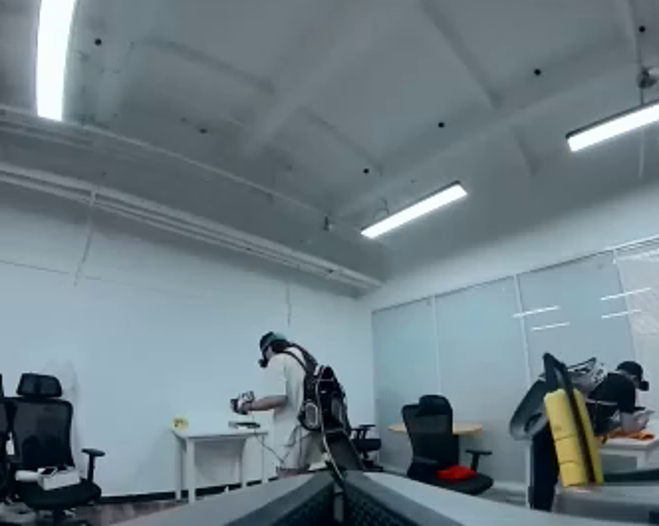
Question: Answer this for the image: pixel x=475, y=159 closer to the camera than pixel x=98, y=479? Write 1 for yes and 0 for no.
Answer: 0

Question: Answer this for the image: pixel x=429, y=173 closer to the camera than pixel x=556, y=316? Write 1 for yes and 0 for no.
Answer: 0

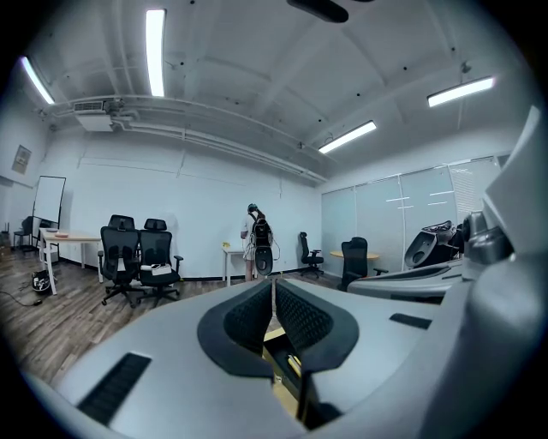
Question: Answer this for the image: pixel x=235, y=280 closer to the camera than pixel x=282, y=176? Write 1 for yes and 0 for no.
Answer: 1

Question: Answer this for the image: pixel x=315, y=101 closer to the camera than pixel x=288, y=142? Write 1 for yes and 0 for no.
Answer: 1

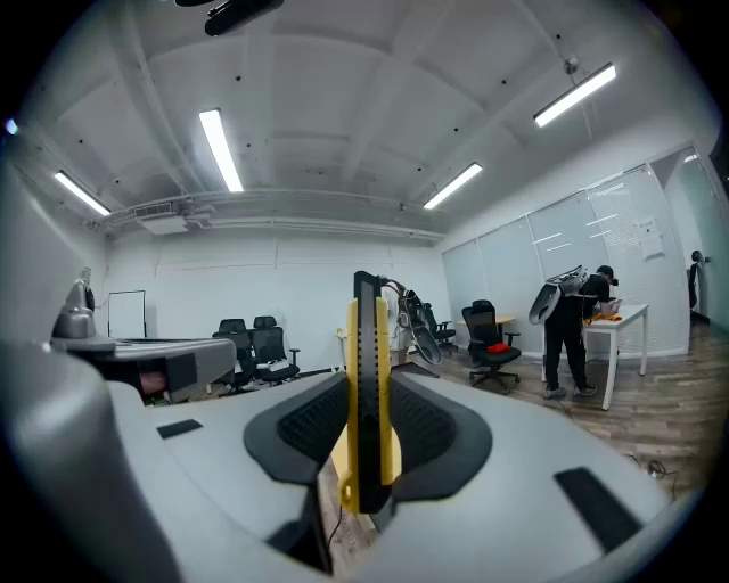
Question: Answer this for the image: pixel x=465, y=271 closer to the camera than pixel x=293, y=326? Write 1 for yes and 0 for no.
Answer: 0

